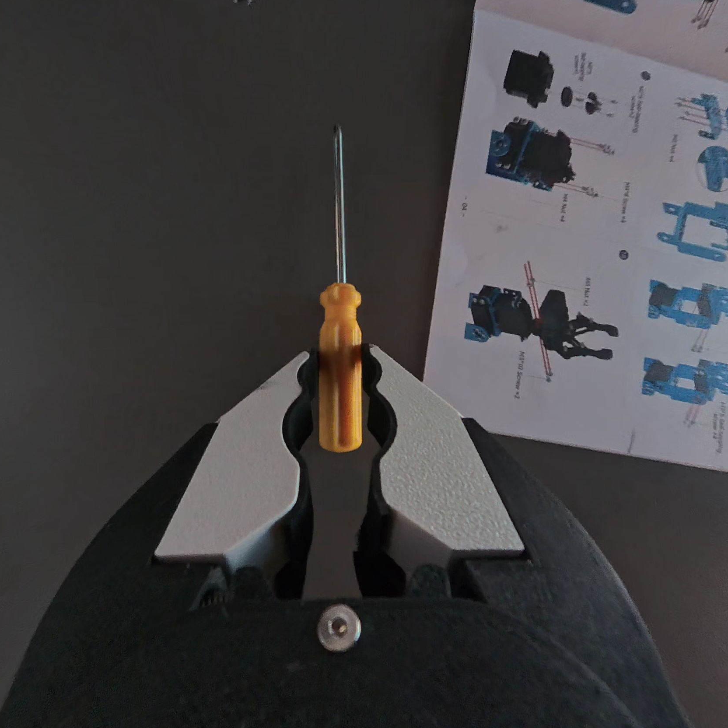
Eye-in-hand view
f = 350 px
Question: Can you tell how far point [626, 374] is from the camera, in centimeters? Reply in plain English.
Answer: Point [626, 374] lies at roughly 18.2 centimeters from the camera.

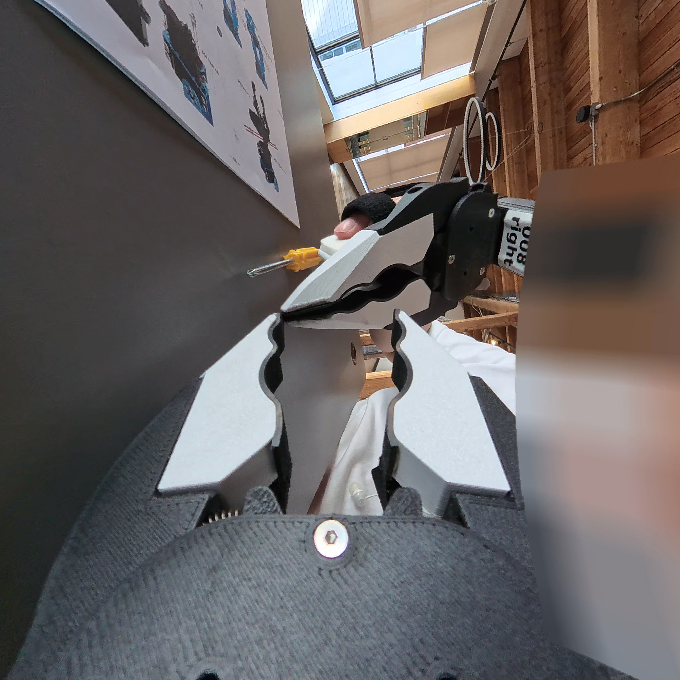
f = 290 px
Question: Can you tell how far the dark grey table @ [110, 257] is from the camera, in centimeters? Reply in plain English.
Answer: The dark grey table @ [110, 257] lies at roughly 9.5 centimeters from the camera.

